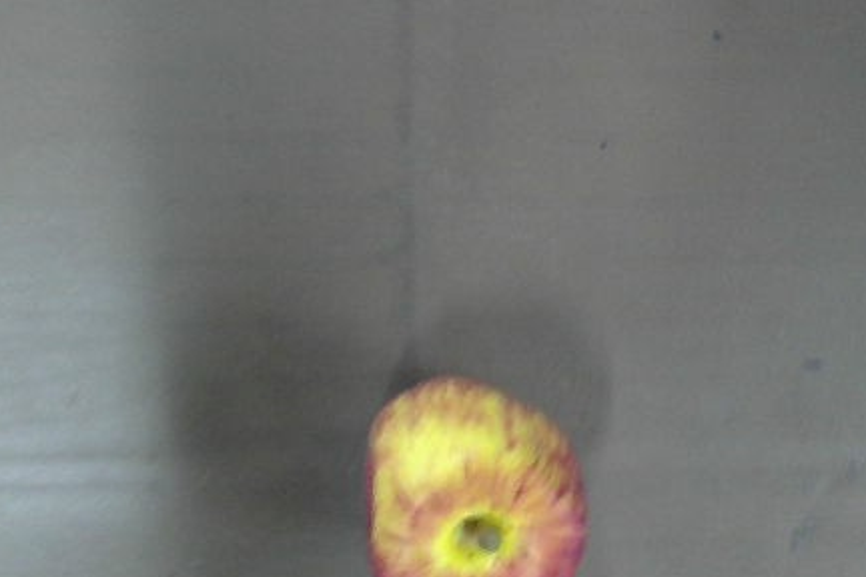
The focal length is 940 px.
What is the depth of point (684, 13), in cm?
24.4
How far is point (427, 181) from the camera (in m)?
0.25
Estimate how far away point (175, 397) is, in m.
0.25
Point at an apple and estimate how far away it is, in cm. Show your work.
Location: (476, 493)
Endpoints: (369, 504), (586, 504)
Apparent size = 586 - 369 = 217 px
Physical size: about 5.0 cm
Depth = focal length * physical size / apparent size = 940 * 5.0 / 217 = 21.7 cm
